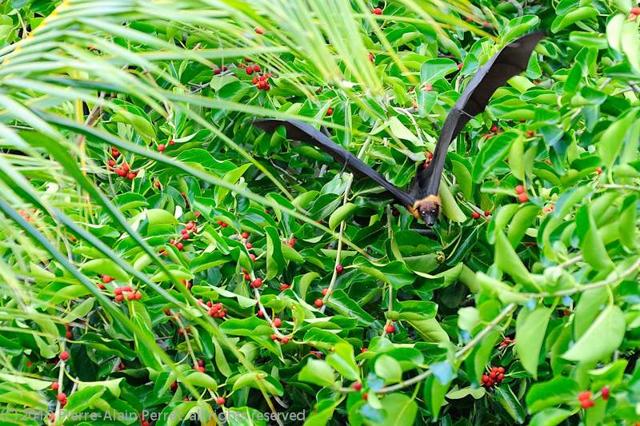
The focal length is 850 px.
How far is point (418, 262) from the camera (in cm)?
246.2
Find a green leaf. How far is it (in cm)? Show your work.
Location: (531, 336)
Edges: (527, 371), (536, 307)
Size in pixels = sqrt((536 - 527)^2 + (371 - 307)^2) = 65 px
Real size ≈ 13.0 cm
Distance = focal length * real size / size in pixels = 850 * 13.0 / 65 = 170.0 cm
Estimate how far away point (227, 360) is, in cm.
240.2
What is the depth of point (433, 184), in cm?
239.8
